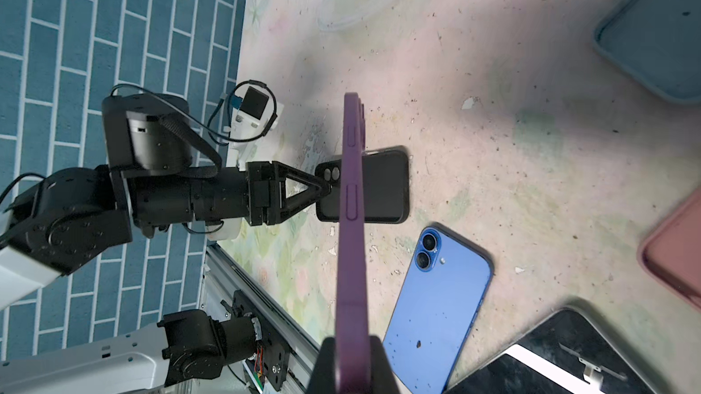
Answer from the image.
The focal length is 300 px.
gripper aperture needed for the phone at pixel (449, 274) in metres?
0.073 m.
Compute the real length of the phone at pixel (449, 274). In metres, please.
0.147 m.
